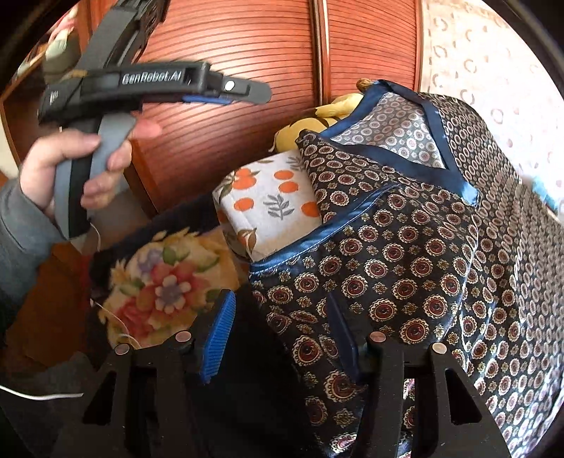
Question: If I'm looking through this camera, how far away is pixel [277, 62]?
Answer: roughly 56.5 cm

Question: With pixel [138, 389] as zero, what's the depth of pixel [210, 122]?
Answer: roughly 55.0 cm

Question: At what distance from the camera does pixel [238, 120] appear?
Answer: roughly 65.0 cm

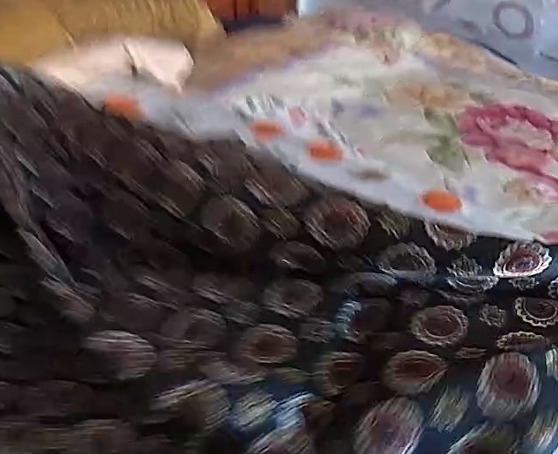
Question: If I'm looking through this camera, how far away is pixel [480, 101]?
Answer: roughly 110.1 cm

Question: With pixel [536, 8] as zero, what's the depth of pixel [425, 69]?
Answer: roughly -50.0 cm

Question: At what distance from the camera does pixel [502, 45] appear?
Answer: roughly 185.7 cm

